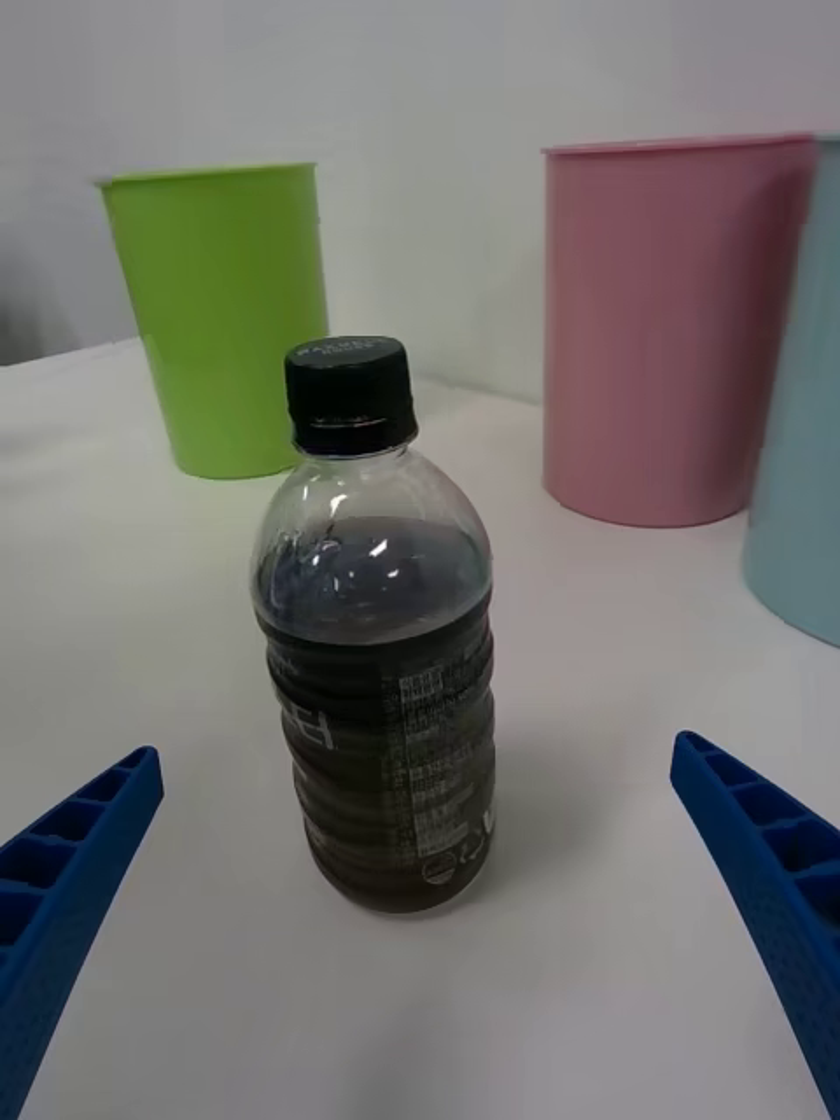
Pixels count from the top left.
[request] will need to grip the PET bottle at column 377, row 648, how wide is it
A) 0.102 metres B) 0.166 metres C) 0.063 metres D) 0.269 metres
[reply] C) 0.063 metres
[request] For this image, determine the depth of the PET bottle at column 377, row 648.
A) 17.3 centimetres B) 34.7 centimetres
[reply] A) 17.3 centimetres
